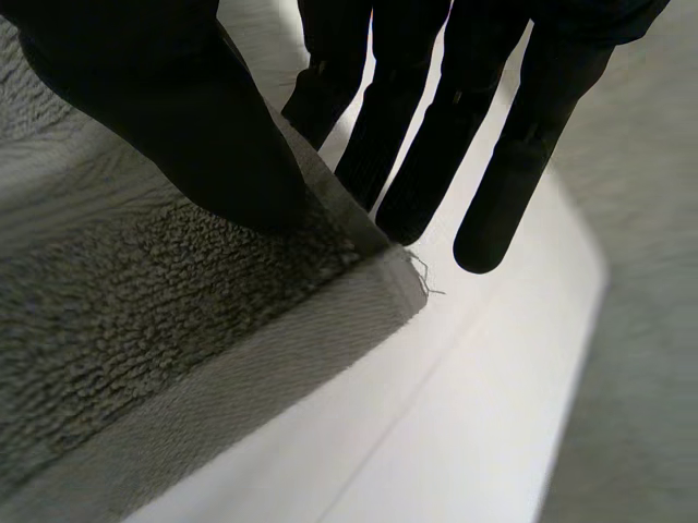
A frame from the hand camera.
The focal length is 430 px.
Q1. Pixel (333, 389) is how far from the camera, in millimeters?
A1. 224 mm

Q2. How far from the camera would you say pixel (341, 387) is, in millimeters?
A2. 228 mm

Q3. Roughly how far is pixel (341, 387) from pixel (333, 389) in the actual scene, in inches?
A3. 0.2 in

